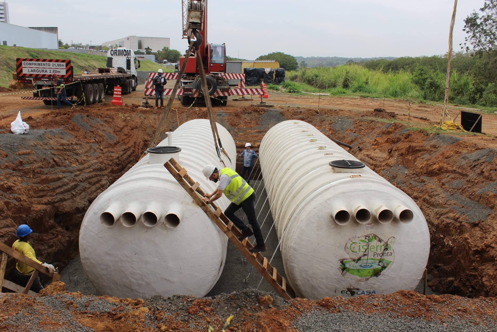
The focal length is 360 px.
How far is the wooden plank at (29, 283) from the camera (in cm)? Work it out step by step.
Edge pixels: (36, 269), (24, 294)
Actual size ≈ 39.0 cm
Apparent size = √((36 - 24)² + (294 - 269)²) = 28 px
Distance from the camera = focal length · actual size / apparent size = 360 · 39.0 / 28 = 501.4 cm
